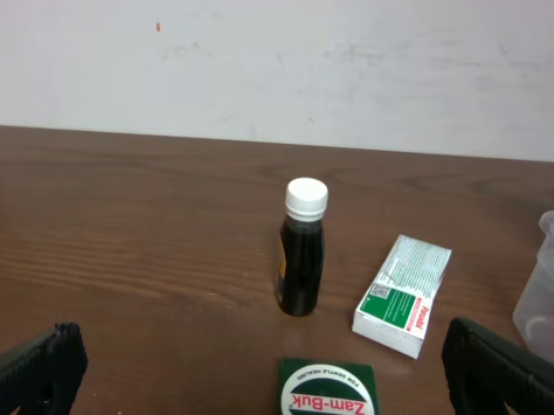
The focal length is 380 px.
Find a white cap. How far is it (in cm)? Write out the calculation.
Location: (305, 191)
Edge pixels: (306, 178), (306, 221)
Span in pixels = 221 - 178 = 43 px
Actual span ≈ 3.1 cm
Distance from the camera = focal length × actual span / span in pixels = 380 × 3.1 / 43 = 27.4 cm
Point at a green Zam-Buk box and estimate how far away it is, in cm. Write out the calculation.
Location: (324, 387)
Edge pixels: (278, 386), (374, 386)
Span in pixels = 374 - 278 = 96 px
Actual span ≈ 6.1 cm
Distance from the camera = focal length × actual span / span in pixels = 380 × 6.1 / 96 = 24.1 cm
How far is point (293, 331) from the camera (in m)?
0.30
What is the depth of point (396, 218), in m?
0.44
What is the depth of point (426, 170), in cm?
55.3
